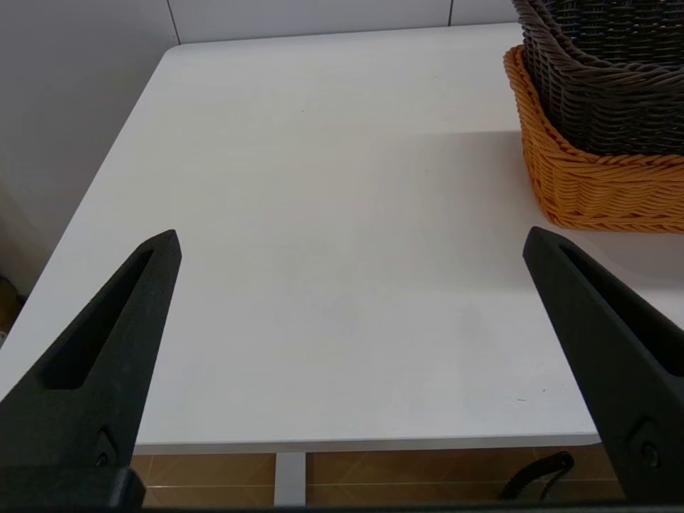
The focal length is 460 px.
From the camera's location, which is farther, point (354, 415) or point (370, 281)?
point (370, 281)

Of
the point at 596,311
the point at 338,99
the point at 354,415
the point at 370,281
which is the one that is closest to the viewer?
the point at 596,311

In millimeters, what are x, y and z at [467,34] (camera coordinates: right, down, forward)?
(183, -327, 684)

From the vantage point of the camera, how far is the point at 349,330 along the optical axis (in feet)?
1.08

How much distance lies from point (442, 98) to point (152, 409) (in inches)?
18.02

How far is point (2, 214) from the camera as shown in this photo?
3.250ft

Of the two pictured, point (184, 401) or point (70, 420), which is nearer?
point (70, 420)

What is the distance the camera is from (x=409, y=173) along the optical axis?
0.45 meters

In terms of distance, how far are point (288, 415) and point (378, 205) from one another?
0.21 meters

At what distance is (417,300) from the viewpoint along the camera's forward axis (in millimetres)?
347

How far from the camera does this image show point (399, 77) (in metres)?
0.59

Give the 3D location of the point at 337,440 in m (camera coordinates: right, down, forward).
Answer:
(-0.003, 0.111, 0.275)

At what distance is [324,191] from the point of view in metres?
0.44

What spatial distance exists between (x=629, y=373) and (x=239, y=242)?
1.121ft

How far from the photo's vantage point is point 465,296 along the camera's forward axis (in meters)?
0.35

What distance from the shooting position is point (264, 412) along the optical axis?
11.28 inches

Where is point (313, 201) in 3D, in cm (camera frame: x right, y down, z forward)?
(-2.7, -5.0, 42.7)

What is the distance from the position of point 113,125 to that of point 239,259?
0.61 metres

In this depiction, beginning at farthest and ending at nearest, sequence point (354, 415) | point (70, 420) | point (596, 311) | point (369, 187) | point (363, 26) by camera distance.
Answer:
point (363, 26)
point (369, 187)
point (354, 415)
point (596, 311)
point (70, 420)

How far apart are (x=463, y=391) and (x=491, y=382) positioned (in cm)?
2.0

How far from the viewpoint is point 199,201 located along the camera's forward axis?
43.0cm

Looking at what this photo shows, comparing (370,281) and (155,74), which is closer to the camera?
(370,281)

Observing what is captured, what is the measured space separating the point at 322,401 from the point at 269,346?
0.06 meters
